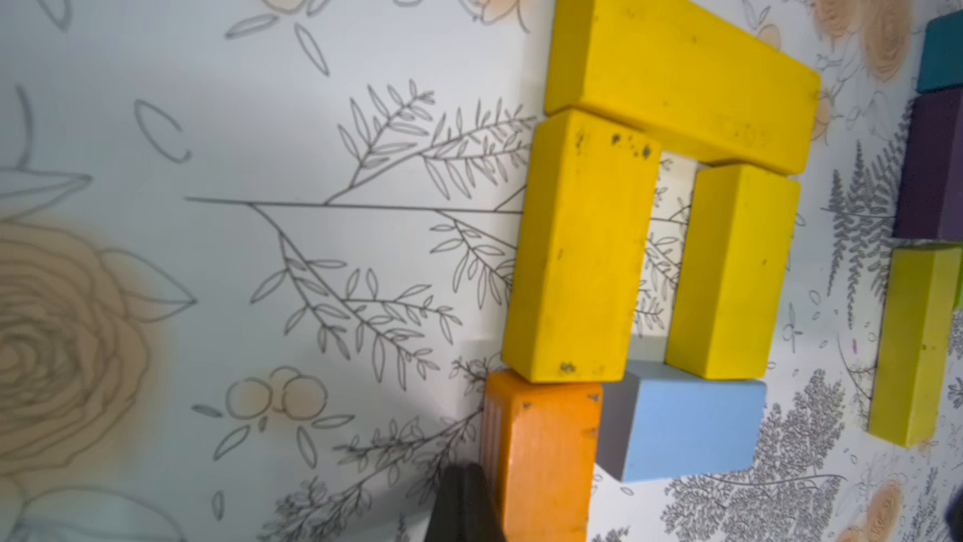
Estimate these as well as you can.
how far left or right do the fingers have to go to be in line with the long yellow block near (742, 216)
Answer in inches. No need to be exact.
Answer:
right: 3
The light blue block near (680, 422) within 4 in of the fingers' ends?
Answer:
Yes.
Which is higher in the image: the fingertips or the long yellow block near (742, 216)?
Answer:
The long yellow block near (742, 216).
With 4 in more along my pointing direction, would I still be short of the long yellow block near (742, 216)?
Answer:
No.
